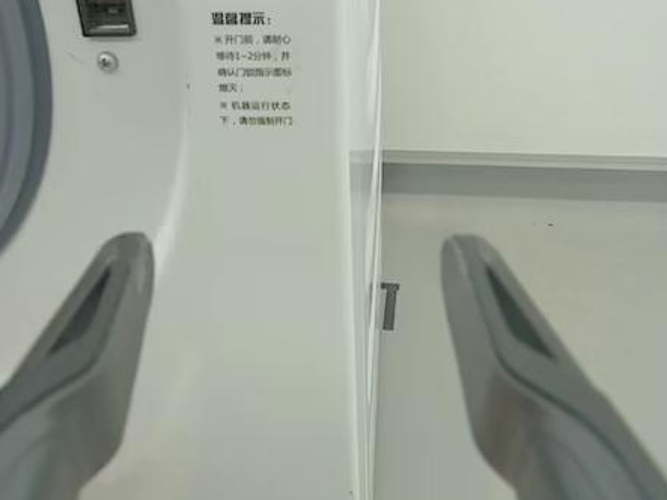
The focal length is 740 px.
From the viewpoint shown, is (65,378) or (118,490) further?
(118,490)

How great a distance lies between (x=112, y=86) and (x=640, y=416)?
61.2 cm

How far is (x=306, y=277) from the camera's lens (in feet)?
1.078

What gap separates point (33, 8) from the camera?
28.4 cm

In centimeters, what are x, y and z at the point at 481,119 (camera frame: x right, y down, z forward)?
(17.9, -16.5, 93.7)

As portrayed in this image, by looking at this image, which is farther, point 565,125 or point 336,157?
point 565,125

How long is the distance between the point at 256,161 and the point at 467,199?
2.547 feet

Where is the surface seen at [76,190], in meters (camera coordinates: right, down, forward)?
(-0.119, -0.028, 0.329)

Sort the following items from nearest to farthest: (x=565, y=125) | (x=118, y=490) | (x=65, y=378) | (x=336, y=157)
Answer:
(x=65, y=378) < (x=336, y=157) < (x=118, y=490) < (x=565, y=125)

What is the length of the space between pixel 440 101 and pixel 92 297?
87.0cm

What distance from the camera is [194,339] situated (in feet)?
1.160

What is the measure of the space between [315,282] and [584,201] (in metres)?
0.789

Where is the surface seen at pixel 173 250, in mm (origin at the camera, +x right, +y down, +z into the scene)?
(-72, -1, 323)

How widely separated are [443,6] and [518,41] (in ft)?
0.320

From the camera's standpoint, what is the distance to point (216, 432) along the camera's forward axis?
392 millimetres

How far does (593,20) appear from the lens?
33.65 inches

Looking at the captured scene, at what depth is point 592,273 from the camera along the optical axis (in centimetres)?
90.7

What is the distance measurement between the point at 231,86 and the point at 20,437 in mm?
221

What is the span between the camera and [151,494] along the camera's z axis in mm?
426

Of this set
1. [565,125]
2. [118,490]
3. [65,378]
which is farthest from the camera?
[565,125]

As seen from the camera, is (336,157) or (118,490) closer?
(336,157)

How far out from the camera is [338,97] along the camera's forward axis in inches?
11.03

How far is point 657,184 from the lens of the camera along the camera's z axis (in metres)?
1.064
